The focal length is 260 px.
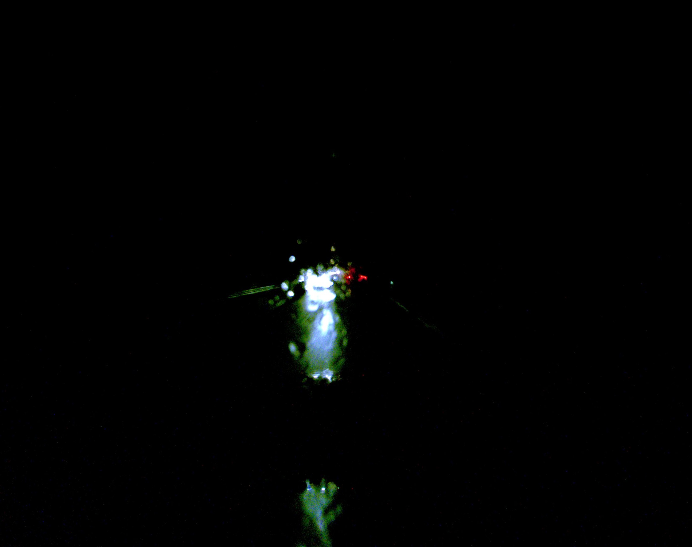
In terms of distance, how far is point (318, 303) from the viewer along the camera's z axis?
40.2ft

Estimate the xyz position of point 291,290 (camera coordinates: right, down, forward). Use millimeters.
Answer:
(-5183, 1637, 22697)

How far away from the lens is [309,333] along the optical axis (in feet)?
21.3

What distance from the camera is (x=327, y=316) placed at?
8.83 metres

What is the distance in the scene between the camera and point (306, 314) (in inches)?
362

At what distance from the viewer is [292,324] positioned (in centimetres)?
735

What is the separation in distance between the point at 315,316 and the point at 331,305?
3.08 m

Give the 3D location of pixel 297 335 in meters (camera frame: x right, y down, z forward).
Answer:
(-1.34, 1.56, 6.47)

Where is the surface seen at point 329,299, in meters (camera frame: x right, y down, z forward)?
(-1.20, 1.46, 14.22)

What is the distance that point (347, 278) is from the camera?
31.3 metres

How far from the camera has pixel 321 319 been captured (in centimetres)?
799

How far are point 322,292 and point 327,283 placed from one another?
38.8 inches

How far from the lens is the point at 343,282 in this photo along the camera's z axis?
31203 mm

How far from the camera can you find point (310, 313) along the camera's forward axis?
9.54 metres
